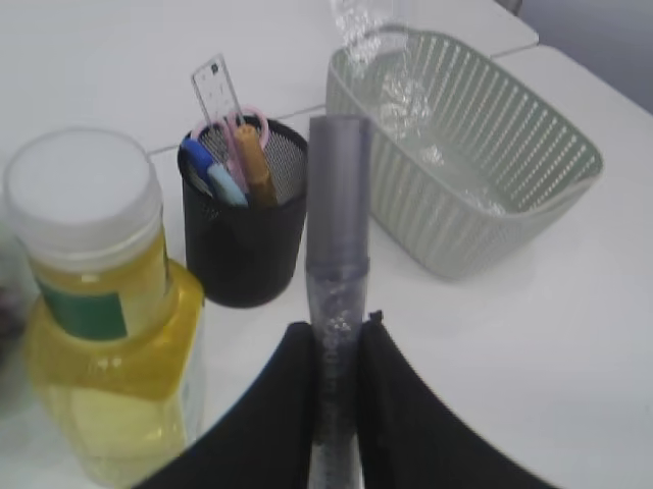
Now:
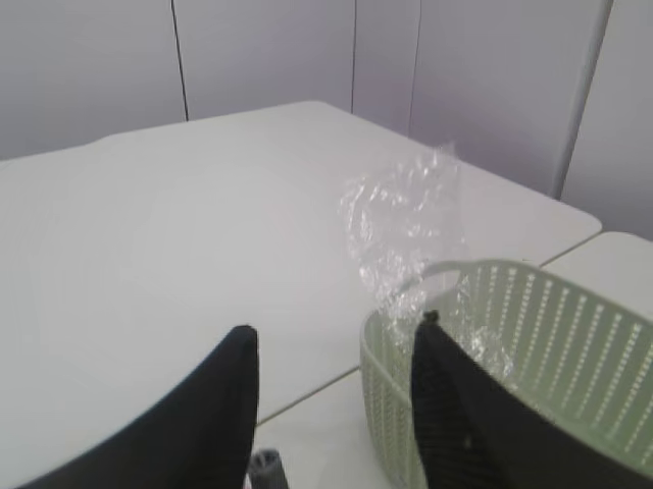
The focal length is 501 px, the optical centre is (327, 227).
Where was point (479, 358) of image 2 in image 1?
[408, 100]
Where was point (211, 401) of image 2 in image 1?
on the gripper
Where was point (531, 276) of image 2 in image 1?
[457, 48]
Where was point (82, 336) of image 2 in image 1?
[109, 51]
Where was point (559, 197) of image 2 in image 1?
[516, 12]
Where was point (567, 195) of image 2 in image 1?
[523, 11]
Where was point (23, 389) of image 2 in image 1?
[71, 80]
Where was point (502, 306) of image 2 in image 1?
[433, 70]
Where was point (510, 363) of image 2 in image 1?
[428, 106]
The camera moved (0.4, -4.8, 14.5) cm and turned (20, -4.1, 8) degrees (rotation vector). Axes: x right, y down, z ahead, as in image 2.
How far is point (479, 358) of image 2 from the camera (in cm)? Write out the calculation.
Match in image 1: (408, 100)
Lens distortion: small
Without the rotation = (408, 100) rotated by (-20, 4.1, -8) degrees = (436, 264)
Disparity in y = 264 - 358 = -94 px
Pixels from centre = 264 - 227 = 37 px
Depth = (focal length * move down - pixels from centre * move ahead) / disparity = (501 * (-4.8) - 37 * 14.5) / (-94) = (-2404.8 - 536.5) / (-94) = -2941.3 / (-94) = 31.3 cm
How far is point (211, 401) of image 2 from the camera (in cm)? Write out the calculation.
Match in image 1: it moves with the camera, so can't triangulate
Estimated depth ~ 8.4 cm
